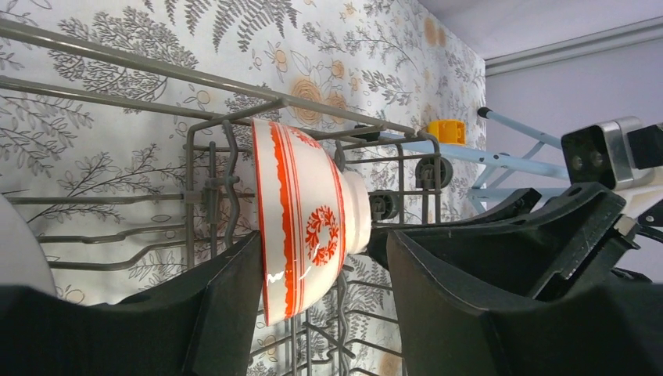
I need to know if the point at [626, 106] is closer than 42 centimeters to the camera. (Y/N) N
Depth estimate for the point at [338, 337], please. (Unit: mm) Close to 324 millimeters.
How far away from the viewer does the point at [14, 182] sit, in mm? 152 millimeters from the camera.
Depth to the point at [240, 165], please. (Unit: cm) Around 24.1 centimeters.
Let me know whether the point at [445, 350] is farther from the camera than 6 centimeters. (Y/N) Y
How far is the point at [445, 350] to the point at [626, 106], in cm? I get 72.2 centimeters.
